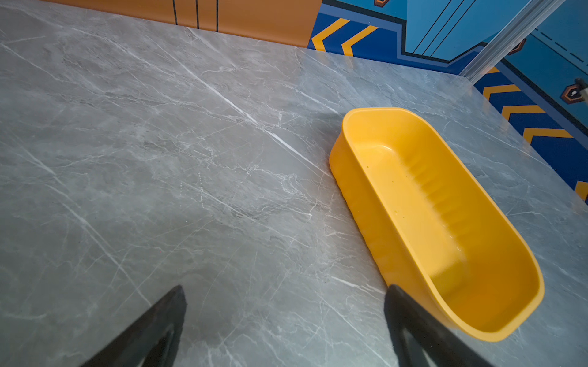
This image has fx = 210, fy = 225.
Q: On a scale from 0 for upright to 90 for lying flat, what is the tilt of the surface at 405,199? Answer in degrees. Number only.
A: 89
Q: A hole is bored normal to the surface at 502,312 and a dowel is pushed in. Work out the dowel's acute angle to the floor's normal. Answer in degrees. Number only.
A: 84
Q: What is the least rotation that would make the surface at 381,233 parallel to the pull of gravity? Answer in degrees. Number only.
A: 4
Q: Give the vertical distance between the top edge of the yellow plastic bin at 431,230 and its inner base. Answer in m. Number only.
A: 0.060
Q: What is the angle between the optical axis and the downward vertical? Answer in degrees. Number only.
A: 37
